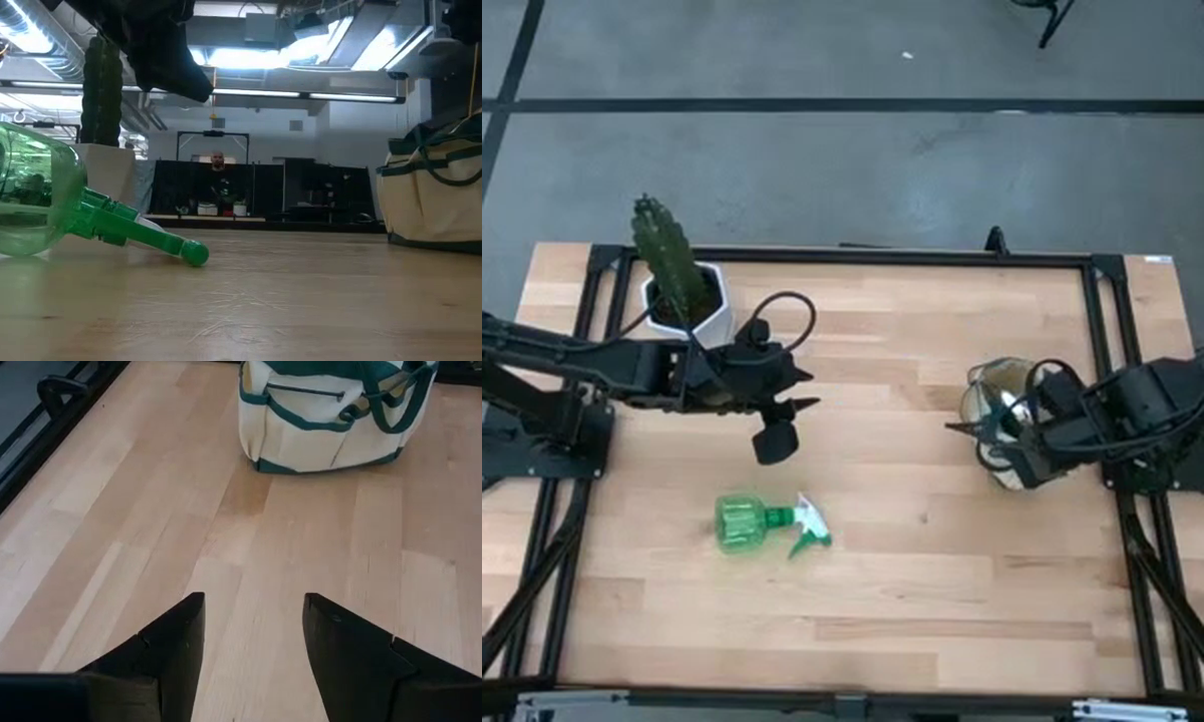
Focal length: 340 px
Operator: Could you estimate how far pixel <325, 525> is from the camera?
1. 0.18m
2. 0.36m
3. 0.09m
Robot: 2
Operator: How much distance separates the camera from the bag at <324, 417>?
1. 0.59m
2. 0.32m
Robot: 2
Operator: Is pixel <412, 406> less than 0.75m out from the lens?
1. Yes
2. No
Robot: 1
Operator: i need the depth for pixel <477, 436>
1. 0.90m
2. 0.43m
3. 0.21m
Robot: 2
